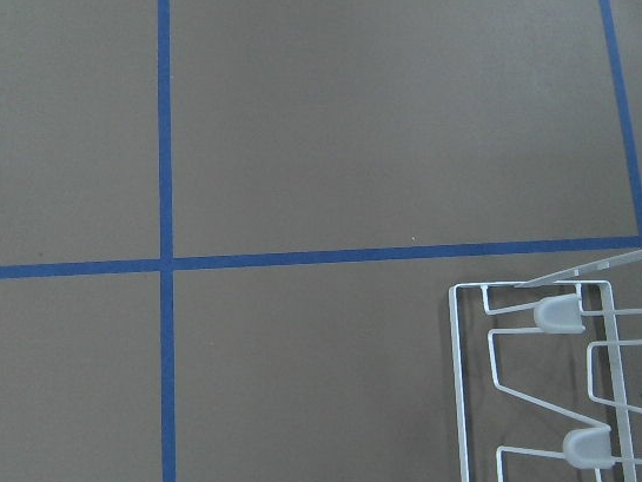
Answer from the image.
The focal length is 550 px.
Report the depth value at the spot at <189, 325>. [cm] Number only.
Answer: 42.8
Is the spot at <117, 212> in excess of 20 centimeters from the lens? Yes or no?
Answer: yes
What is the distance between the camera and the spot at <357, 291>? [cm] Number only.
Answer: 44.2
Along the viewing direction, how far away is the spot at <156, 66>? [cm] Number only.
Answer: 47.0
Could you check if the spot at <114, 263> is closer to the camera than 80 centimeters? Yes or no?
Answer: yes
